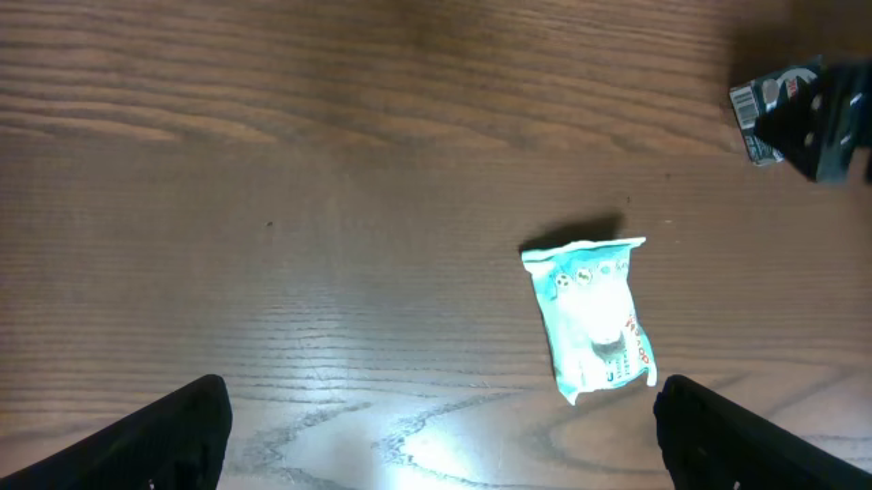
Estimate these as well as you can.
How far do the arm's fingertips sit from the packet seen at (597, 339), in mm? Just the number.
255
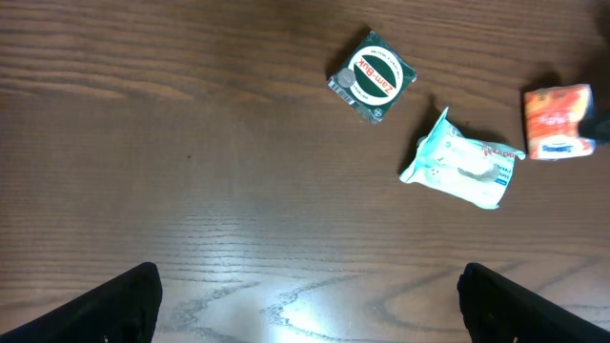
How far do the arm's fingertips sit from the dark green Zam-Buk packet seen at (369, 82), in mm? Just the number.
242
